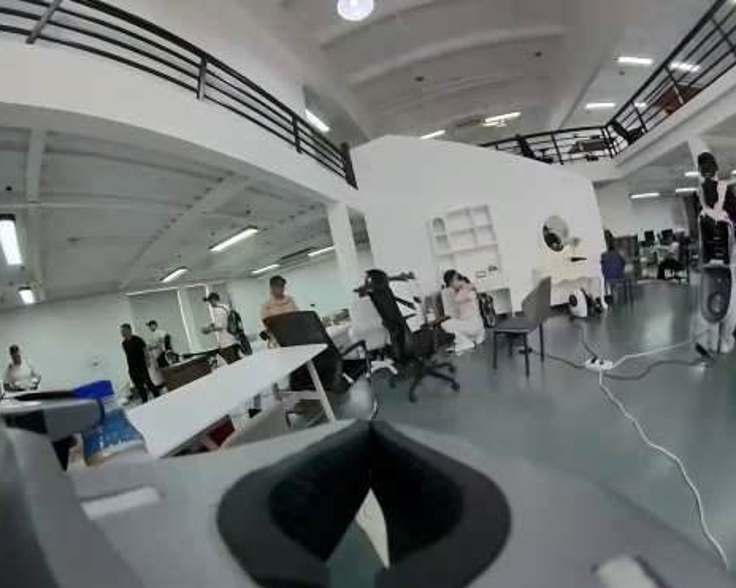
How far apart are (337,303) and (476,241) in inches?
170.69

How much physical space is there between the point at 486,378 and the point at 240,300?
235.12 inches

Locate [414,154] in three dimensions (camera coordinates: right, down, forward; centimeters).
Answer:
(82.2, -248.7, 389.8)

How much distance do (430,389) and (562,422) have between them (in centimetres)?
114.0

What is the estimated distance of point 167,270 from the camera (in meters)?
4.704

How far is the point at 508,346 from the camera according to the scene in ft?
8.489

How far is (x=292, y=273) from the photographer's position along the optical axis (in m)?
7.188

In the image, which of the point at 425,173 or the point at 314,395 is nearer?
the point at 314,395

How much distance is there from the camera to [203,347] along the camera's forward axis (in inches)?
216.41

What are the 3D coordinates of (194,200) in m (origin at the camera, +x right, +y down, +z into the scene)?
(-2.227, -1.214, 2.600)

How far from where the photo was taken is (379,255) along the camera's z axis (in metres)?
4.301

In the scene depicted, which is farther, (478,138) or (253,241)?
(478,138)

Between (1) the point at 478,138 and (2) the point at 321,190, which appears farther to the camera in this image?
(1) the point at 478,138

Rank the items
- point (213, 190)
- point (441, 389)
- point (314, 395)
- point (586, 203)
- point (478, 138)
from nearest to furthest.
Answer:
point (314, 395) → point (441, 389) → point (213, 190) → point (586, 203) → point (478, 138)

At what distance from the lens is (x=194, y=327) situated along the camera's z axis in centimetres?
544.9

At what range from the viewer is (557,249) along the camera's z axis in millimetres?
3287

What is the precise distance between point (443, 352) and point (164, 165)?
3755 millimetres

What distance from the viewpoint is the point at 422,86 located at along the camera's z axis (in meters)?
5.438

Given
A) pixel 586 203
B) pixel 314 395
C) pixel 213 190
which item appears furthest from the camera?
pixel 586 203

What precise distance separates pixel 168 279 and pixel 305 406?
486.7 cm

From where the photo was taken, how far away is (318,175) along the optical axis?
123.94 inches

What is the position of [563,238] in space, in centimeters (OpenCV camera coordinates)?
(319.3, -93.2, 322.7)

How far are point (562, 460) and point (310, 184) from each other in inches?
137.61
